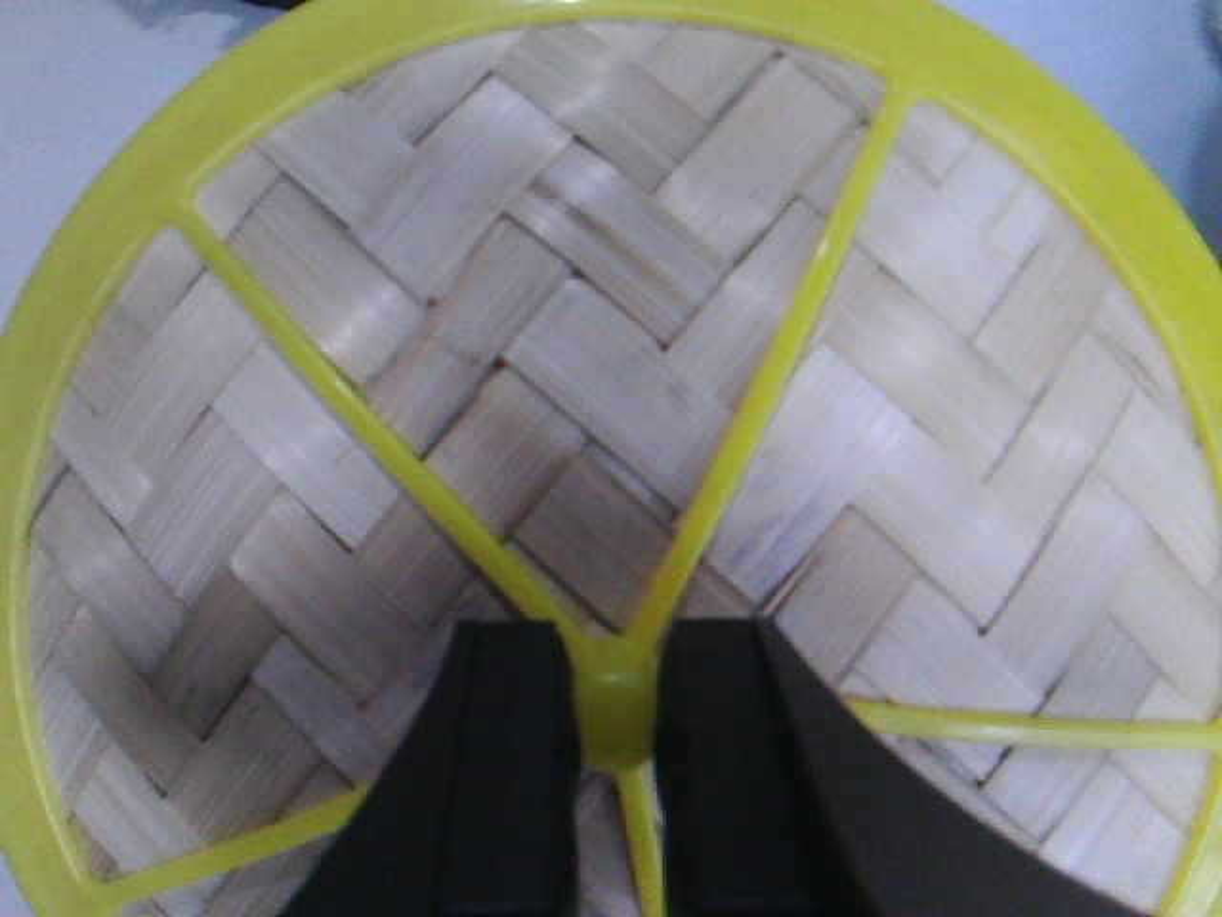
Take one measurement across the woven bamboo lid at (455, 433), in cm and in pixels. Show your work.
Actual size ~ 18.1 cm
Edge pixels: (43, 492), (1156, 334)
Size in the image = sqrt((1156 - 43)**2 + (492 - 334)**2) = 1124 px
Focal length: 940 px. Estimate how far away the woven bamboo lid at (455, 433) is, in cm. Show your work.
Depth = focal length * actual size / size in the image = 940 * 18.1 / 1124 = 15.1 cm
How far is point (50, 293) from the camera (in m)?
0.151
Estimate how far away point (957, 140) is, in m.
0.154
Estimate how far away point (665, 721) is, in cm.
10.2
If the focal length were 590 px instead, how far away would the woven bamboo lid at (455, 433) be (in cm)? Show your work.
Depth = focal length * actual size / size in the image = 590 * 18.1 / 1124 = 9.5 cm
